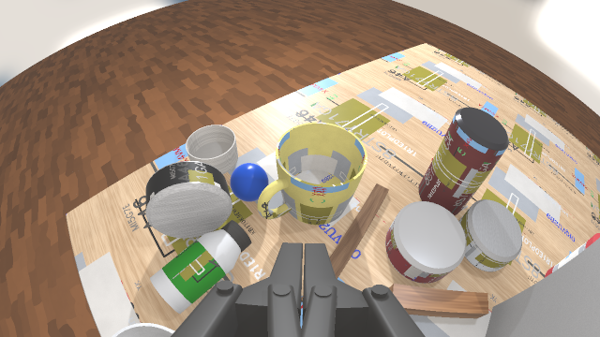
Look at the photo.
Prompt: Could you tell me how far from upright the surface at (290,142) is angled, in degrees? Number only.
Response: 3

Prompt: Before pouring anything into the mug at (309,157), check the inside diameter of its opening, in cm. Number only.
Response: 8.3

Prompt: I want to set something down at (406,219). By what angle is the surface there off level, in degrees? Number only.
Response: 1

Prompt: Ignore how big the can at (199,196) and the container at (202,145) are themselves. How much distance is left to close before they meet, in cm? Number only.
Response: 4.5

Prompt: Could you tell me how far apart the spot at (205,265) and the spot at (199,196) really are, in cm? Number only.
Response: 6.0

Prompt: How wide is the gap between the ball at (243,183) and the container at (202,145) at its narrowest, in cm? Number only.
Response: 2.6

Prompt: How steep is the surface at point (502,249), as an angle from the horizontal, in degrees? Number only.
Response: 0

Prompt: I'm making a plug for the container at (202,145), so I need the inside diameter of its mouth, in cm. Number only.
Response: 6.2

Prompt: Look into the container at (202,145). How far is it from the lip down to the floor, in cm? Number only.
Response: 2.9

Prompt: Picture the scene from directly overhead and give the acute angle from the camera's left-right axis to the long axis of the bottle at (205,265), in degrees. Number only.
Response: 49

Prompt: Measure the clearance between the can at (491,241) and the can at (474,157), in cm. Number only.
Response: 0.7

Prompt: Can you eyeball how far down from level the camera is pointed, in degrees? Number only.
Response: 48

